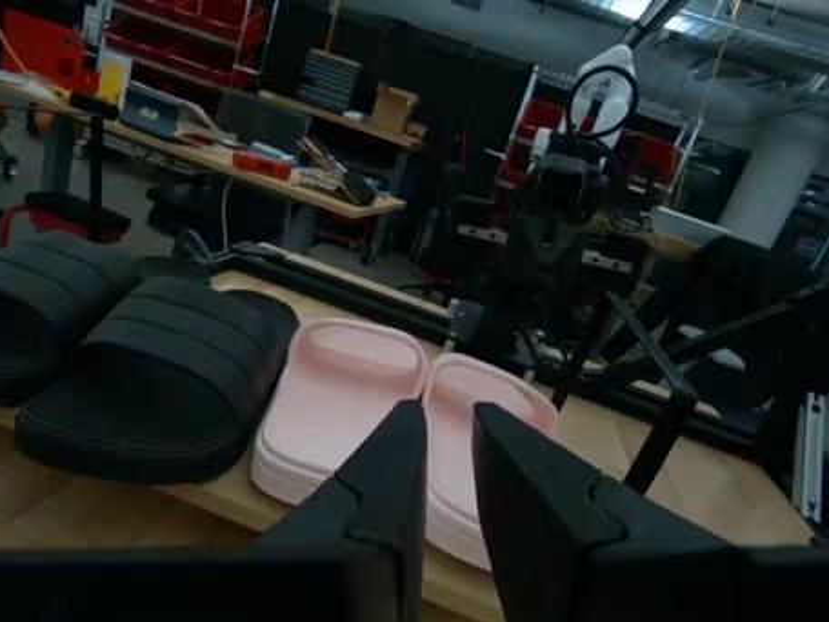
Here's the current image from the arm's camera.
**Is the slide seen at (359, 362) left or right of the robot hand? Reply in plain English.**
The slide seen at (359, 362)? left.

**gripper pushed 40 centimetres where it points... still short of the slide seen at (359, 362)?**
Nope.

